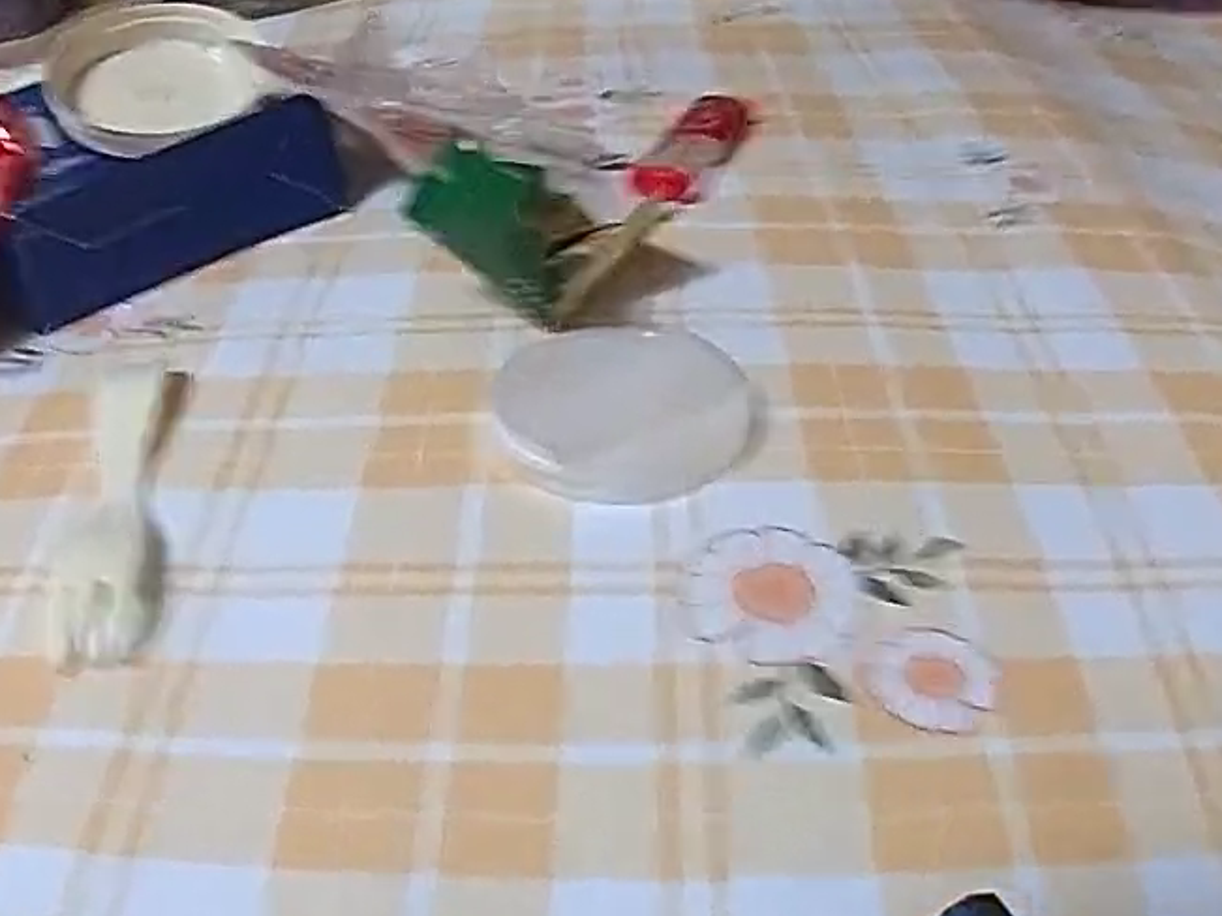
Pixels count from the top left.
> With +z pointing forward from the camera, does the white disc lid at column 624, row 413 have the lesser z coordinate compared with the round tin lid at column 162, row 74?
yes
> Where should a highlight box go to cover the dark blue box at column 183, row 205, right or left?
left
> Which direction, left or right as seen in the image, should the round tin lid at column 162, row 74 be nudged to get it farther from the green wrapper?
left
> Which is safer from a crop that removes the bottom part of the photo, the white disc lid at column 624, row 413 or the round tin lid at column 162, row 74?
the round tin lid
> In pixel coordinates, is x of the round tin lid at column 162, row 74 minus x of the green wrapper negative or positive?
negative
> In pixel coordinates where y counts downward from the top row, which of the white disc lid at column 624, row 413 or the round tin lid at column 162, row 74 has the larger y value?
the white disc lid
